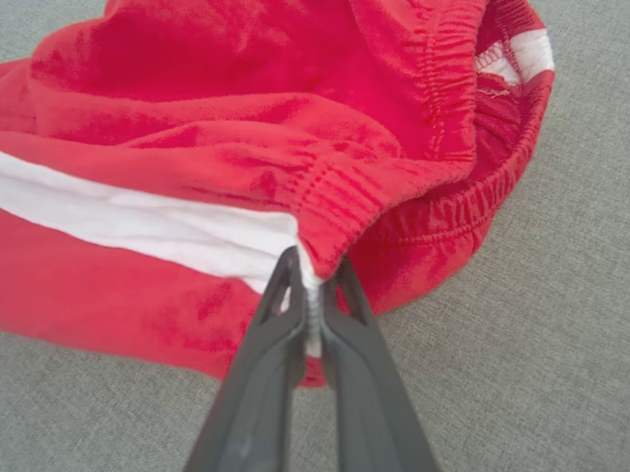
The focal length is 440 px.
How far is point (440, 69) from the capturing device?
0.132 metres

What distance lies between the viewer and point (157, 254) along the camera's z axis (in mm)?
137

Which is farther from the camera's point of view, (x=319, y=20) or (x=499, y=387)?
(x=319, y=20)

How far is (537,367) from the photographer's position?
135mm

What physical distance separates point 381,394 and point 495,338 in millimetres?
90

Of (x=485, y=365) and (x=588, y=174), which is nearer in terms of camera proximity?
(x=485, y=365)

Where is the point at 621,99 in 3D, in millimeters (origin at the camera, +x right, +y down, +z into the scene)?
(130, -58, 176)

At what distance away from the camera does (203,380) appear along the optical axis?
0.152 metres

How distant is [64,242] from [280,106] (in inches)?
3.34

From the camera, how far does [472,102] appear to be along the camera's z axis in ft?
0.427

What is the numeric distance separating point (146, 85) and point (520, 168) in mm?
135

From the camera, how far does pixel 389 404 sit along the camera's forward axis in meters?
0.064

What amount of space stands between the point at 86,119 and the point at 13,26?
0.616ft

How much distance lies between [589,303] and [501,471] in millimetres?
60

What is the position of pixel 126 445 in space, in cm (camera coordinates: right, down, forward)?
(-6.3, 7.0, 15.1)

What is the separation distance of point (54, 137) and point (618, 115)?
212 millimetres

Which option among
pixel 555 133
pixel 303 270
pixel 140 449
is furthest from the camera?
pixel 555 133

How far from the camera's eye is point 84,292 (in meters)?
0.145

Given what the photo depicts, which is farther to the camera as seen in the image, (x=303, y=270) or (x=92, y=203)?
(x=92, y=203)

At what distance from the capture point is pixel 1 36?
25.6cm

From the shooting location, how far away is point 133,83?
149 mm

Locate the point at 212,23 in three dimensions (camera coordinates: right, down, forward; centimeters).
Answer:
(-3.5, -7.2, 14.5)

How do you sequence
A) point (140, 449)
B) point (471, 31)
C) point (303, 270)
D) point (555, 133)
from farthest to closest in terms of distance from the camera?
point (555, 133)
point (140, 449)
point (471, 31)
point (303, 270)
